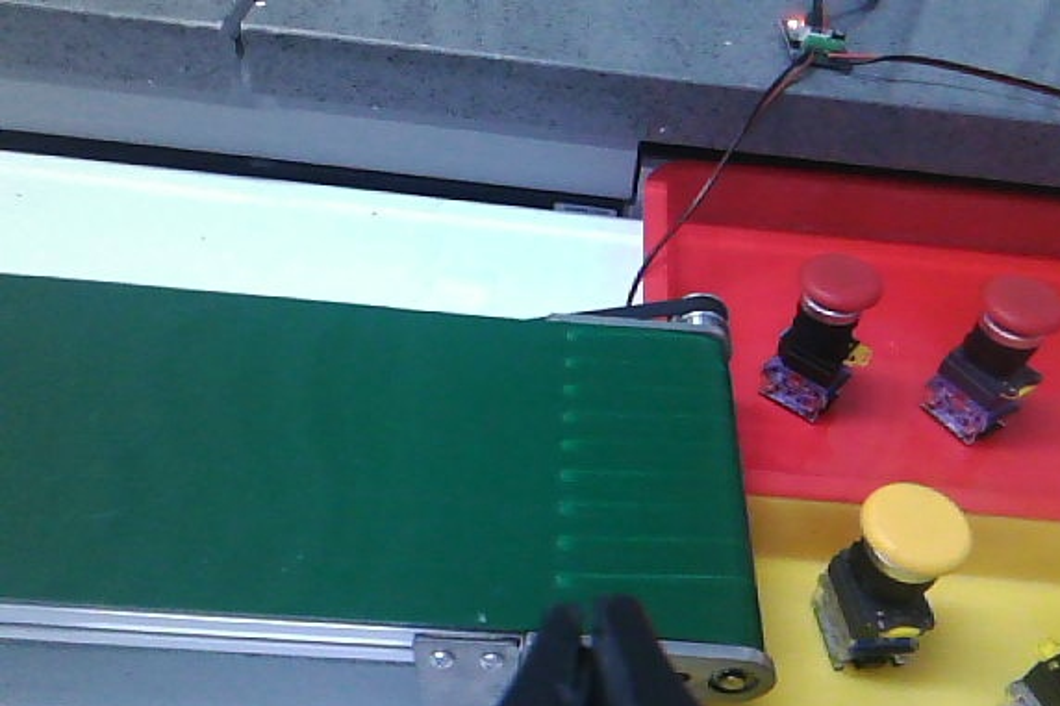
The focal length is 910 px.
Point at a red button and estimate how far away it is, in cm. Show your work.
Position in the image: (842, 282)
Edge pixels: (803, 284), (881, 284)
Apparent span = 881 − 803 = 78 px
Actual span ≈ 3.4 cm
Depth = focal length × actual span ÷ apparent span = 910 × 3.4 ÷ 78 = 39.7 cm
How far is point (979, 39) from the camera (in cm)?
55.6
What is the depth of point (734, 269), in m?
0.530
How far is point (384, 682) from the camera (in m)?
0.321
